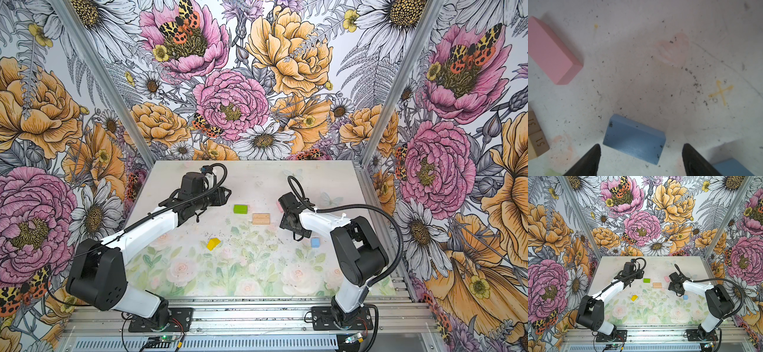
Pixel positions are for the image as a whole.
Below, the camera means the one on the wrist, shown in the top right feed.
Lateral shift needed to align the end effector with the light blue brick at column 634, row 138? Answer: Left: 7mm
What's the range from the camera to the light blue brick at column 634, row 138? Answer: Around 100mm
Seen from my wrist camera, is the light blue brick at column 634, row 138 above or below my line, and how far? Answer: Up: 4mm
